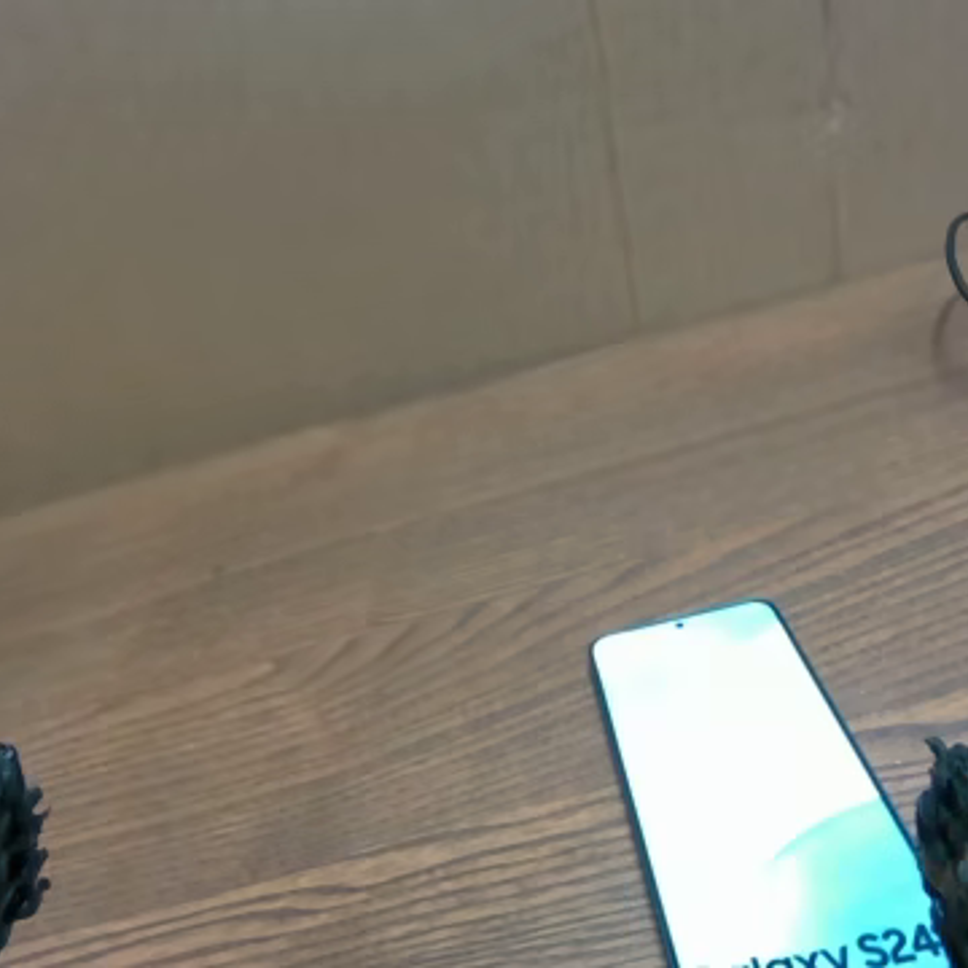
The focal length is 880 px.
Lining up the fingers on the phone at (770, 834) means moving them 0.09 m right and 0.14 m down.
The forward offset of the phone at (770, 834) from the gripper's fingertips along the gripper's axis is 0.12 m.
